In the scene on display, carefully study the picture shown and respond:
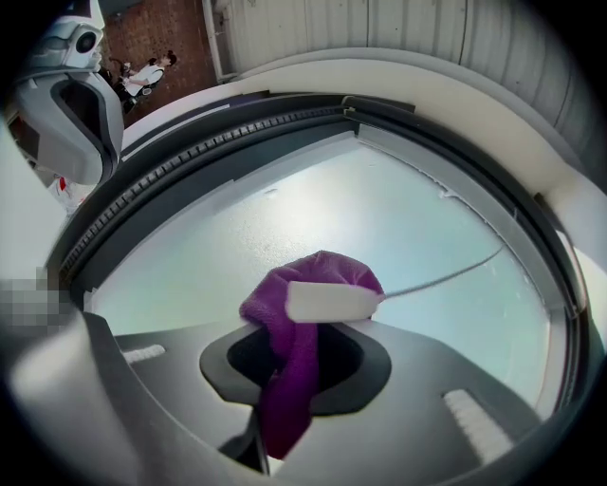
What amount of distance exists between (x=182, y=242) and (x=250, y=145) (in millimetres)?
194

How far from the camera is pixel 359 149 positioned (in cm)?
30.8

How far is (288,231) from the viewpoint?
0.597 feet

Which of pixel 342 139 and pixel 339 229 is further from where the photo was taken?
pixel 342 139

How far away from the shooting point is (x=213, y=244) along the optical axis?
17.6 cm

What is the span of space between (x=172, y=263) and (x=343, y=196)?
0.27 meters

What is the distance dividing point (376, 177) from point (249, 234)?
0.805ft

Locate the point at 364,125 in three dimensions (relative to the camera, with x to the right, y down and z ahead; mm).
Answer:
(166, -301, 302)

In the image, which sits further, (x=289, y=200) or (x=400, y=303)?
(x=289, y=200)

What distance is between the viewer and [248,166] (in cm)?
23.7

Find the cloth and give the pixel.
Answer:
(290, 371)

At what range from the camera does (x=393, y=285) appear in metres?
0.14

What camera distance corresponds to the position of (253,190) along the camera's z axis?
9.01 inches

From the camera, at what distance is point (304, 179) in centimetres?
23.9

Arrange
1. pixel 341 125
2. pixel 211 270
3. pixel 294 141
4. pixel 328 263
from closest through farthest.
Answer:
pixel 328 263
pixel 211 270
pixel 294 141
pixel 341 125

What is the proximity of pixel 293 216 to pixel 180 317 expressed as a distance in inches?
7.47

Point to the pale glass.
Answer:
[379, 219]

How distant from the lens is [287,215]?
0.642ft

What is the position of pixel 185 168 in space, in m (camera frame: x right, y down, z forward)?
(-0.178, -0.109, 0.170)
